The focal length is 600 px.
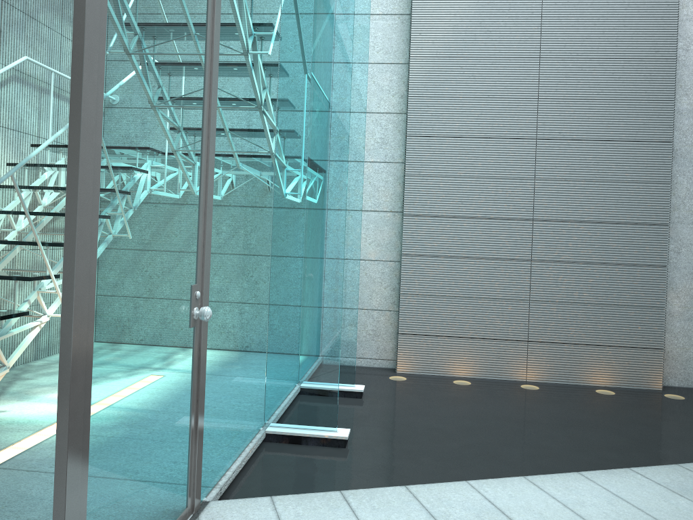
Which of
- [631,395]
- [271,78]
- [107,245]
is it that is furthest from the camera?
[631,395]

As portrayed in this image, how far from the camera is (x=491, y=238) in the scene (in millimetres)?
4636

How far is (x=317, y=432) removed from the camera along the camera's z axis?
301 cm

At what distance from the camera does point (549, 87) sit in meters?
4.59

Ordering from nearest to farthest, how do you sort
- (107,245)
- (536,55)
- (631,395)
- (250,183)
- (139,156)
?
(107,245), (139,156), (250,183), (631,395), (536,55)

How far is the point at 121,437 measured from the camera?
1.55 meters

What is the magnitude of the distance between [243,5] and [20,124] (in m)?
2.47

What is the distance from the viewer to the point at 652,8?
177 inches

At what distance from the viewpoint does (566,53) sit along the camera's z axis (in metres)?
4.58

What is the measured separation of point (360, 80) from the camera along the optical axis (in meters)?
3.97

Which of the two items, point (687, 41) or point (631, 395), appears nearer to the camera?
point (631, 395)

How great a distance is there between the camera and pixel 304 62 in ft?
10.0

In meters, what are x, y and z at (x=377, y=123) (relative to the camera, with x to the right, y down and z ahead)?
(0.25, -0.95, 4.91)

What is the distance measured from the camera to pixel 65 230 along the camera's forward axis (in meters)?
1.28

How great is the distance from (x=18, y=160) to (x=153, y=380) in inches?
120

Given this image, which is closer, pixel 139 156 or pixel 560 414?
pixel 139 156

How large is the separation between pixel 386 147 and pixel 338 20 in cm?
194

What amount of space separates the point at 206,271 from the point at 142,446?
0.64m

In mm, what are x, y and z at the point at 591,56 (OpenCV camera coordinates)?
(1860, -1384, 4548)

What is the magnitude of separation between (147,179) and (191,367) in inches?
28.0

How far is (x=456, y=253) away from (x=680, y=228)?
175 cm

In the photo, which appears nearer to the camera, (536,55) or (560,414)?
(560,414)

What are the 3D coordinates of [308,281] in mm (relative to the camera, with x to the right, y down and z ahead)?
(-195, 214, 3054)
